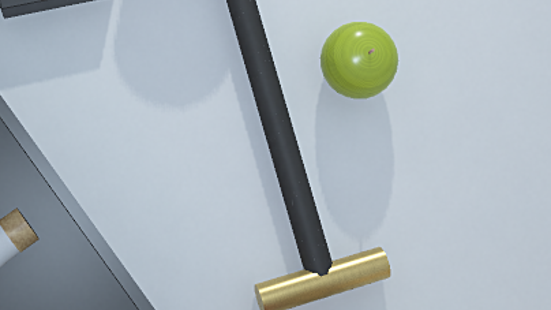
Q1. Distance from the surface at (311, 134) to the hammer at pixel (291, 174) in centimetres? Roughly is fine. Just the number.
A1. 5

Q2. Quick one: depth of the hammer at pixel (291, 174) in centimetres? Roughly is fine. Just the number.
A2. 77

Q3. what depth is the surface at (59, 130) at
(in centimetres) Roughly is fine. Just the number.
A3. 76

